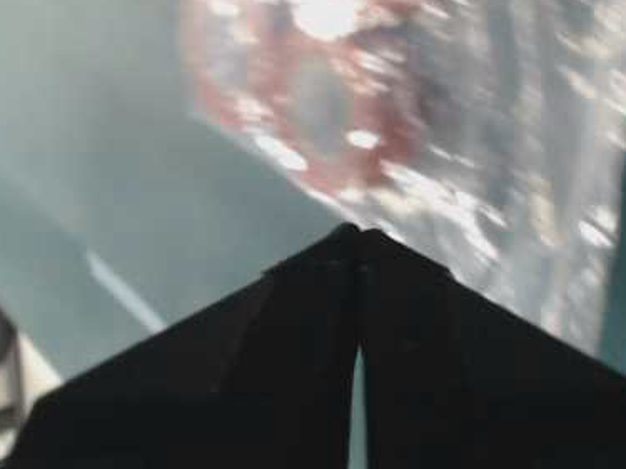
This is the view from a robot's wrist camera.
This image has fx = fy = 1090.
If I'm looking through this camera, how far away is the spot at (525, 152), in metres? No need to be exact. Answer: 0.31 metres
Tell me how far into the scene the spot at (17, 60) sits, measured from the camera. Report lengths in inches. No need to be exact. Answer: 24 inches
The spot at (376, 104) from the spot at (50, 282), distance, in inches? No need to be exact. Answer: 14 inches
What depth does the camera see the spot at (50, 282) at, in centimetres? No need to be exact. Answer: 66 centimetres
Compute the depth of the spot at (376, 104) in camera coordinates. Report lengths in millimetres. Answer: 352 millimetres
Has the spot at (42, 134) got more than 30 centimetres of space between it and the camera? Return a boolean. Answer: true
